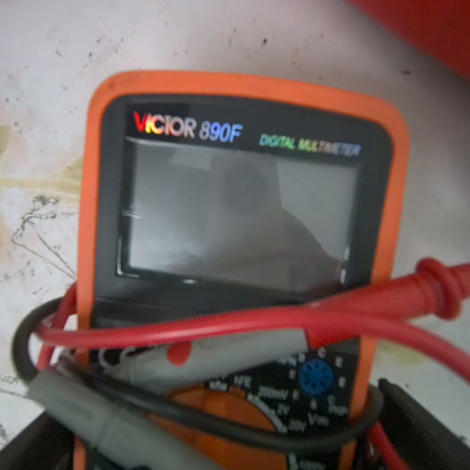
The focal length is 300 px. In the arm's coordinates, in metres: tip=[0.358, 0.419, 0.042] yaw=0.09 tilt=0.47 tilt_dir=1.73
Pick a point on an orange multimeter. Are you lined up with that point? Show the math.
Orange multimeter: pixel (234, 107)
Spot straight below the gripper: (228, 406)
Error right in the image ≈ 0.002 m
Error up in the image ≈ 0.078 m
Image right, in the arm's axes = (cos(yaw), sin(yaw)) = (cos(0.09), sin(0.09)) = (0.996, 0.090)
Image up, in the arm's axes = (-sin(yaw), cos(yaw)) = (-0.090, 0.996)
Move = error right × image right + error up × image up = 0.002 × (0.996, 0.090) + 0.078 × (-0.090, 0.996) = (-0.005, 0.078) m
Target = tip + move = (0.358, 0.419) + (-0.005, 0.078) = (0.353, 0.497) m
Distance to move = √((-0.005)² + 0.078²) = 0.078 m
Lined up (within 0.02 m)? 0.078 ≥ 0.02, so no
